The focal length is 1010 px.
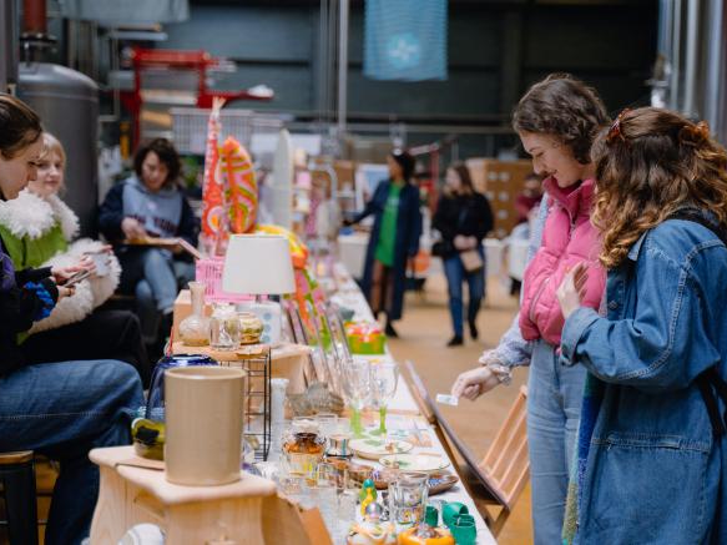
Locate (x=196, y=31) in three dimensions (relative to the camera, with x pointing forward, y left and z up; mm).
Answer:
(18453, 3048, 4390)

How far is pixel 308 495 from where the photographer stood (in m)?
2.11

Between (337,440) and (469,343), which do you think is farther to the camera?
(469,343)

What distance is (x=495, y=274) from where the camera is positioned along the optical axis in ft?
45.9

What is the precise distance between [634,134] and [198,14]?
1740cm

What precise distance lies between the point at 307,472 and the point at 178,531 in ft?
1.99

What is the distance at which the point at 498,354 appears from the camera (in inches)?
109

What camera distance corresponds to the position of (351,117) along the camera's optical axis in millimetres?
18908

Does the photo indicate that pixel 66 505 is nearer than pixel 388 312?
Yes

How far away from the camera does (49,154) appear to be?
12.6ft

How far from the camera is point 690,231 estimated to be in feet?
6.23

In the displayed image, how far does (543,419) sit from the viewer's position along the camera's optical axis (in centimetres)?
252

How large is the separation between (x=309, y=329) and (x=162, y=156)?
2077 mm

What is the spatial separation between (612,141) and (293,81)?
17.4 m

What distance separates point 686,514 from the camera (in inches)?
75.9

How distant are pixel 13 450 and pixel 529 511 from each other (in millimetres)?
2368

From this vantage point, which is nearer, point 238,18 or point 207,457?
point 207,457

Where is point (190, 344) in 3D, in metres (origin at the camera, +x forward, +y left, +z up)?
(2.69, 0.46, -0.19)

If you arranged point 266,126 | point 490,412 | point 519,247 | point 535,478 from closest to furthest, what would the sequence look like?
point 535,478 < point 490,412 < point 266,126 < point 519,247

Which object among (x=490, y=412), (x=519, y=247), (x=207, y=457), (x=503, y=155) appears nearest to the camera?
(x=207, y=457)

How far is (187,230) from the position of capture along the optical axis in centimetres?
537

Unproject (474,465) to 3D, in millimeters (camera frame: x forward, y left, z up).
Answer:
(3045, -335, -583)

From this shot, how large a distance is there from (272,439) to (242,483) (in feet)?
2.90
